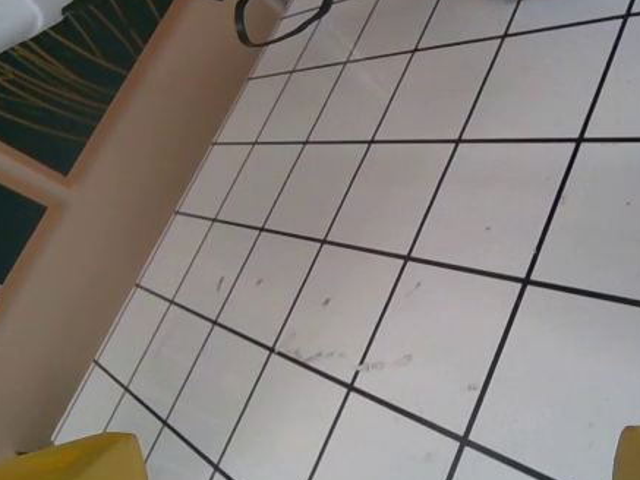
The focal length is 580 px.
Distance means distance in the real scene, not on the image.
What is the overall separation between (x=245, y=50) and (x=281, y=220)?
39.8cm

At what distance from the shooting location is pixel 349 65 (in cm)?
60.6

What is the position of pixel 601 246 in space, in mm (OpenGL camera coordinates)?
(159, -4, -314)

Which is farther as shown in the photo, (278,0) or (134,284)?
(278,0)

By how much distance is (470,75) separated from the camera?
1.515 ft

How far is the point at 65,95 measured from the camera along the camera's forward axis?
0.724 metres

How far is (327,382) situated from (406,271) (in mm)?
98

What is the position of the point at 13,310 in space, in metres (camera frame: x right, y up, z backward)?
(-0.362, -0.084, -0.711)

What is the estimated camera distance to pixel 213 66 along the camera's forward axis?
82.8 cm

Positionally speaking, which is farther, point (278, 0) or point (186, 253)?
point (278, 0)

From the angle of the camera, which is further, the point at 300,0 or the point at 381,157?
the point at 300,0

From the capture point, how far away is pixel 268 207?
58.6cm

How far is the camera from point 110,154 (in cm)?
75.8

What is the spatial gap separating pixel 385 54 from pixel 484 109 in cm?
16.9

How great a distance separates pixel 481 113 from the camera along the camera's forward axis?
0.433m

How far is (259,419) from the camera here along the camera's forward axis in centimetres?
44.8

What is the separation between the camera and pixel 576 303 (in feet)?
1.014

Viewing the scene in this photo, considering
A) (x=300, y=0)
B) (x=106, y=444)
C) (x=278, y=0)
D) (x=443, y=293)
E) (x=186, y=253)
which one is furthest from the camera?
(x=278, y=0)

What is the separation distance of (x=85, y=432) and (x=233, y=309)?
23.7cm

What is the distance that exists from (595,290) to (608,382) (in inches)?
2.05

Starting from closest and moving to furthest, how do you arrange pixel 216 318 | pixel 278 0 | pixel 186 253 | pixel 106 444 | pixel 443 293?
pixel 106 444, pixel 443 293, pixel 216 318, pixel 186 253, pixel 278 0

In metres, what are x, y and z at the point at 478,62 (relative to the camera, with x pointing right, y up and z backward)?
(0.129, 0.145, -0.463)

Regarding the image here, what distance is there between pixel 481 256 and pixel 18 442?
63.5cm
